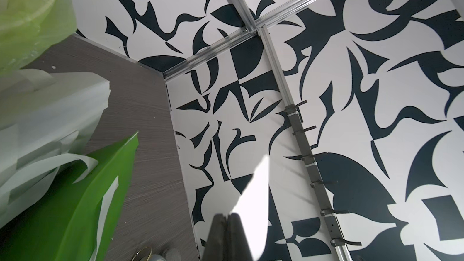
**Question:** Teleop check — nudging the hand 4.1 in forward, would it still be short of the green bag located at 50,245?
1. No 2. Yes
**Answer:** 1

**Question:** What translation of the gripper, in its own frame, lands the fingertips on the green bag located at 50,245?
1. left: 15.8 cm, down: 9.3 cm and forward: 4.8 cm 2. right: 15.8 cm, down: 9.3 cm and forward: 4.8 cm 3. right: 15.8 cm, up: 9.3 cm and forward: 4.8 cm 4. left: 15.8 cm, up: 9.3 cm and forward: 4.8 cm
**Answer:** 1

